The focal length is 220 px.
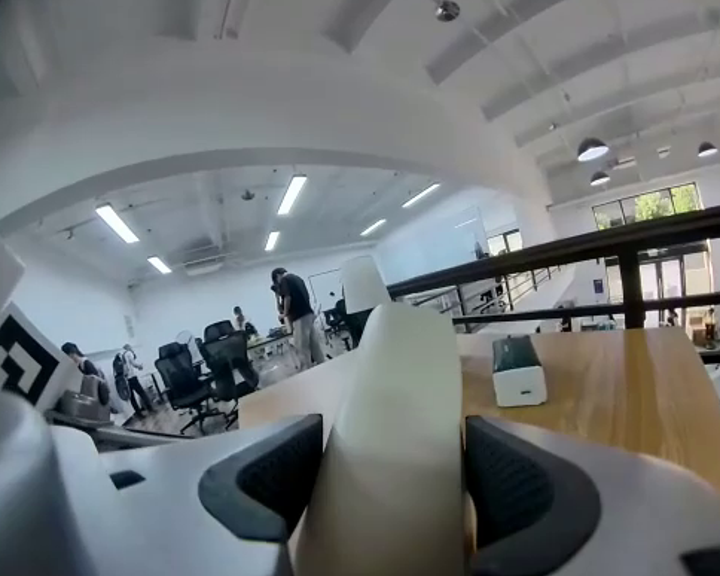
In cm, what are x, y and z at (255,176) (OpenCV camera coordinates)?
(-194.4, -205.4, 386.0)

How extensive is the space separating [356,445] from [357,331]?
181.1 centimetres

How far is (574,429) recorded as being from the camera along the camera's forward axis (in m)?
0.19

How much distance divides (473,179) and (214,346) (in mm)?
3869

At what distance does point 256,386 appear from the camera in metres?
2.35

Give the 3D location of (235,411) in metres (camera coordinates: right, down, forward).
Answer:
(-1.529, 1.429, 2.330)

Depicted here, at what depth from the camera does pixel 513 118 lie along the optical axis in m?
3.12

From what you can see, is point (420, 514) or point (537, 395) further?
point (537, 395)

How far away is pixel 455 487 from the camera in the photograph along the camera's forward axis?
0.06 m

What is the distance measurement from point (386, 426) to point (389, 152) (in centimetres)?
236.5

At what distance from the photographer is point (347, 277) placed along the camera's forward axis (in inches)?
30.13

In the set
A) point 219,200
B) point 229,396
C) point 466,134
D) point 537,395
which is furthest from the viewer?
point 219,200

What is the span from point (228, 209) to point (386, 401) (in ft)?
17.94

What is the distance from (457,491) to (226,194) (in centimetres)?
510.5

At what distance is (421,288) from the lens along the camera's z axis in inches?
42.68

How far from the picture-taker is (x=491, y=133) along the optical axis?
10.916 ft

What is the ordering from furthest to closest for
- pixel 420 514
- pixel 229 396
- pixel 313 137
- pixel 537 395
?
pixel 229 396
pixel 313 137
pixel 537 395
pixel 420 514

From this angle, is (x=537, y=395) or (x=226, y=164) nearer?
(x=537, y=395)

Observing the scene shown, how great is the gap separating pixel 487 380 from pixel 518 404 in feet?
0.41

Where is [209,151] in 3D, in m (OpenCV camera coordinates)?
(-0.990, -0.893, 1.247)

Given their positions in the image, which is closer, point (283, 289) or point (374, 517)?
point (374, 517)

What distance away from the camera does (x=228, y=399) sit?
2.12m

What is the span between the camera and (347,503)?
59 millimetres
